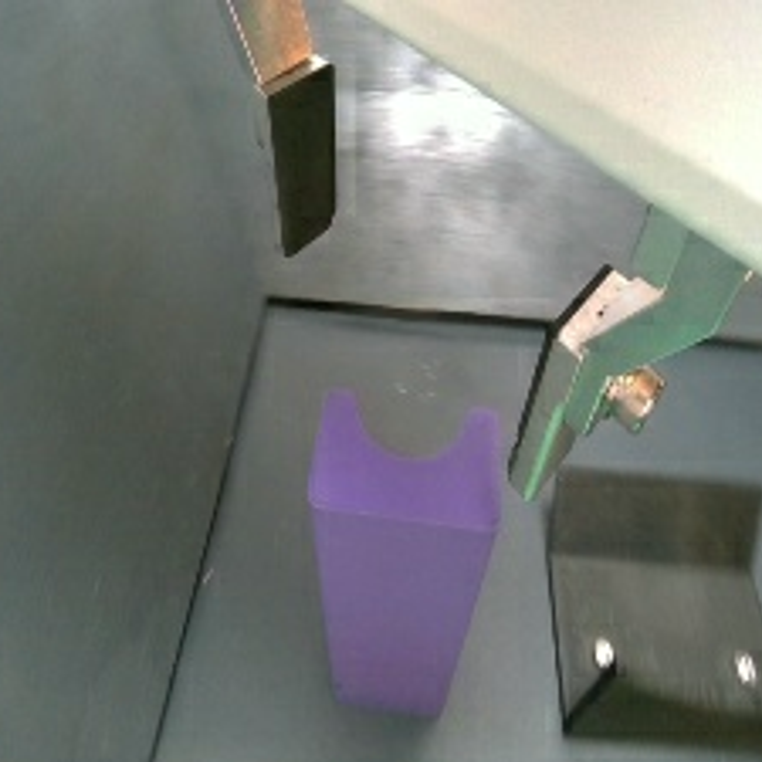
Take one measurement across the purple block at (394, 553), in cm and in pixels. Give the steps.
Physical span ≈ 5.5 cm
Edge pixels: (318, 543), (485, 567)
Span in the image = √((485 − 318)² + (567 − 543)²) = 169 px
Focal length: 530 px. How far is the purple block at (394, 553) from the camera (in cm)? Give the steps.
Depth = focal length × physical span / span in the image = 530 × 5.5 / 169 = 17.2 cm
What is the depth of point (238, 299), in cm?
38.6
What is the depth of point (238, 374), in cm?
36.8
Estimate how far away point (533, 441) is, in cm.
13.0
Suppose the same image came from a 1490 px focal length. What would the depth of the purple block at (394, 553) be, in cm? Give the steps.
Depth = focal length × physical span / span in the image = 1490 × 5.5 / 169 = 48.5 cm
